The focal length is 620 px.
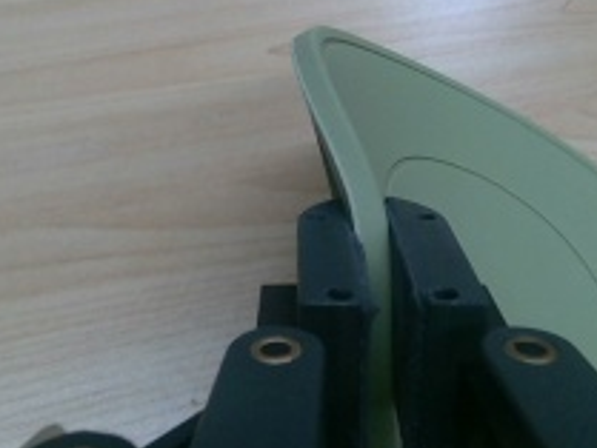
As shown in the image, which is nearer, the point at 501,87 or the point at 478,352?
the point at 478,352

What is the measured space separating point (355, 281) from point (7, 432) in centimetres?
11.5

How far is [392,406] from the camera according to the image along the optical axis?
9.1cm

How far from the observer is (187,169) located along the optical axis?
0.652ft

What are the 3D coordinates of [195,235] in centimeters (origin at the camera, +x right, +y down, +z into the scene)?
(-3.1, 0.3, 18.7)

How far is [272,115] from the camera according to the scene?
21.3cm

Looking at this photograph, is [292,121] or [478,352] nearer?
[478,352]

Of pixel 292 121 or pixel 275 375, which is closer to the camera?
pixel 275 375

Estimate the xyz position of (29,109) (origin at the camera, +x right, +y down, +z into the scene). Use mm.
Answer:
(-90, -38, 207)

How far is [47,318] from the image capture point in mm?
170

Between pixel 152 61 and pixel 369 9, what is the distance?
0.09m

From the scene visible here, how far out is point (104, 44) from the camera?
0.23 metres

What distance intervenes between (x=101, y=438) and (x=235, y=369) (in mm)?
15

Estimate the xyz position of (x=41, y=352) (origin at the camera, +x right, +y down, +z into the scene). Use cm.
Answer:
(-6.8, 3.4, 16.5)

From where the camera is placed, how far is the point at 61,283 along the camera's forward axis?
17.6 centimetres

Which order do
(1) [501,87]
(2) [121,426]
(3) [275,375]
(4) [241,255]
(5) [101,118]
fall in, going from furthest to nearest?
(1) [501,87] → (5) [101,118] → (4) [241,255] → (2) [121,426] → (3) [275,375]

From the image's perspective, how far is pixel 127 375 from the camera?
6.44 inches

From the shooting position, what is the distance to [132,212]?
0.622 ft

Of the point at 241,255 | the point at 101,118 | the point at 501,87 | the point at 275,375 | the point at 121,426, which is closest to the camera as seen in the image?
the point at 275,375

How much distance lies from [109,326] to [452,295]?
0.12 meters

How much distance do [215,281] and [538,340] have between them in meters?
0.12

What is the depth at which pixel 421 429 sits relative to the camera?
8.1 centimetres
